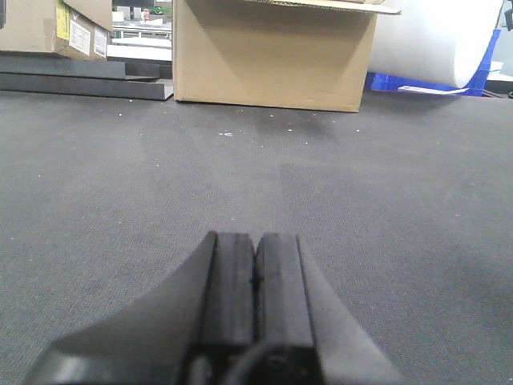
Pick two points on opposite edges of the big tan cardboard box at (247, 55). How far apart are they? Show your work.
Physical span: about 44.7 cm
Edge pixels: (173, 55), (369, 55)
Apparent span = 369 - 173 = 196 px
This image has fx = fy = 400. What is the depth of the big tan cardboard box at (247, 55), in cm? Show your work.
Depth = focal length * physical span / apparent span = 400 * 44.7 / 196 = 91.2 cm
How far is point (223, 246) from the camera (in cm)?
10.7
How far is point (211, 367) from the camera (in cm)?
7.1
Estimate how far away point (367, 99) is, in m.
1.136
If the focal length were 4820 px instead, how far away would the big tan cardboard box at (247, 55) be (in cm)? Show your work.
Depth = focal length * physical span / apparent span = 4820 * 44.7 / 196 = 1099.3 cm
